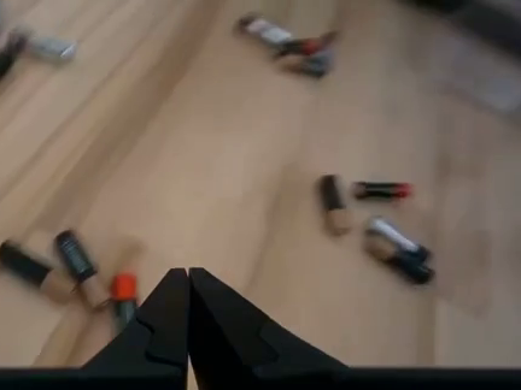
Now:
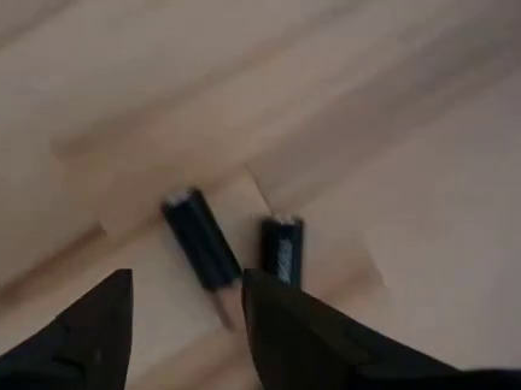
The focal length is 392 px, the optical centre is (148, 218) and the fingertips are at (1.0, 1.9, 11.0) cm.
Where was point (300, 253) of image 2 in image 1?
[83, 248]
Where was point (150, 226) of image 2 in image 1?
out of view
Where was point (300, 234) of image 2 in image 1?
[76, 235]
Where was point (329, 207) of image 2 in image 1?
[98, 222]
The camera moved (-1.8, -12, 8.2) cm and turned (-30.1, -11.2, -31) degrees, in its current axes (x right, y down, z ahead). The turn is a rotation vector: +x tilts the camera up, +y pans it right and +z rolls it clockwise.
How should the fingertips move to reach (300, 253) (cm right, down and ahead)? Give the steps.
Match in image 1: (83, 248)
Lens distortion: small
Corrected for the turn = (83, 248) rotated by (30.1, 11.2, 31) degrees = (208, 19)
Parallax in y = 19 − 253 = -234 px
Pixels from centre = 19 − 218 = -199 px
Depth = (focal length × move down − pixels from centre × move ahead) / parallax = (392 × (-12) − (-199) × 8.2) / (-234) = (-4704 − (-1631.8)) / (-234) = -3072.2 / (-234) = 13.1 cm
Right of the camera = (x − centre x) × depth / focal length = (300 − 148) × 13.1 / 392 = 5.1 cm
Down from the camera = (y − centre y) × depth / focal length = (253 − 218) × 13.1 / 392 = 1.2 cm
Offset = (right, down, depth) − fingertips = (5.1, 1.2, 13.1) − (1.0, 1.9, 11.0) = (4.1, -0.7, 2.1) cm
Between the fingers? no
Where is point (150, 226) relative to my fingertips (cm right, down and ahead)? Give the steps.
Match in image 1: out of view, so can't triangulate
Estimated depth ≈ 12.8 cm
Right of the camera = (x − centre x) × depth / focal length = (150 − 148) × 12.8 / 392 = 0.1 cm
Down from the camera = (y − centre y) × depth / focal length = (226 − 218) × 12.8 / 392 = 0.3 cm
Offset = (right, down, depth) − fingertips = (0.1, 0.3, 12.8) − (1.0, 1.9, 11.0) = (-0.9, -1.6, 1.8) cm
Between the fingers? no
